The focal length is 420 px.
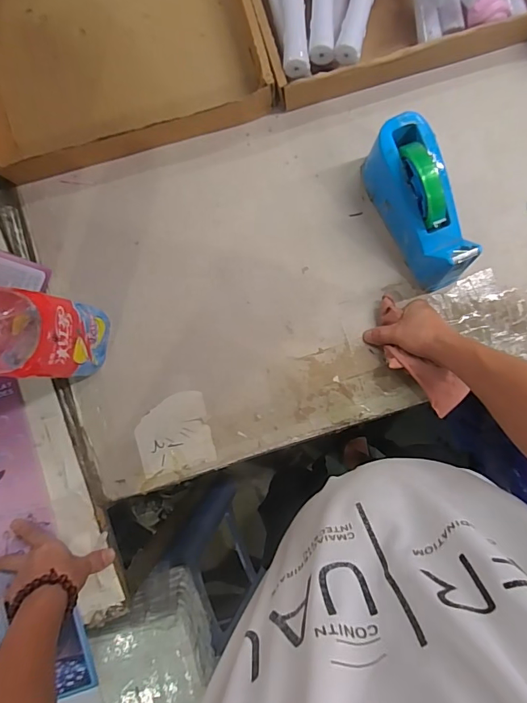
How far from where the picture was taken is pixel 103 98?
0.613 meters

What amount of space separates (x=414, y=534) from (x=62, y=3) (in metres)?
0.801

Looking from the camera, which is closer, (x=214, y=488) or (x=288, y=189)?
(x=288, y=189)

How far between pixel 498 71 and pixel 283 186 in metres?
0.352

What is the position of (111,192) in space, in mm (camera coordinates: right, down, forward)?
(-207, -223, 610)

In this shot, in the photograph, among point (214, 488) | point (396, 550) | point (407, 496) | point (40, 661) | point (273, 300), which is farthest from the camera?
point (214, 488)

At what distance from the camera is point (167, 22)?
599 mm

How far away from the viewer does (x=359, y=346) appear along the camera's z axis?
1.856 ft

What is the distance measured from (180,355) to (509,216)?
1.643 feet

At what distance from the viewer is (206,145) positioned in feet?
1.958

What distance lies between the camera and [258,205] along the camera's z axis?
0.584 m

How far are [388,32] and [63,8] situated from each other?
0.460m

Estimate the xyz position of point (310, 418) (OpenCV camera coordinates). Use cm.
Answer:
(6.6, 8.8, 56.7)

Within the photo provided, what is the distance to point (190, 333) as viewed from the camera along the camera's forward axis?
0.601m

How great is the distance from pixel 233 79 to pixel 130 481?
1.881 ft

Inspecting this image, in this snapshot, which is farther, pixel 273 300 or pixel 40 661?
pixel 273 300

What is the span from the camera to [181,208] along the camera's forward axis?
59.9 cm

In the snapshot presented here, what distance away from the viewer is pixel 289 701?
9.02 inches

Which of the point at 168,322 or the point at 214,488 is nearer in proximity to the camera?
the point at 168,322

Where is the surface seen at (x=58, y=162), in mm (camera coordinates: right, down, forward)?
(-255, -241, 560)

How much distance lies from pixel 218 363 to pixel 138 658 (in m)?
0.548

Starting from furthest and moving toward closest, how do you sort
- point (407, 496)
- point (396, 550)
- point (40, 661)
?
point (40, 661) > point (407, 496) > point (396, 550)

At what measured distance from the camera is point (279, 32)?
21.87 inches
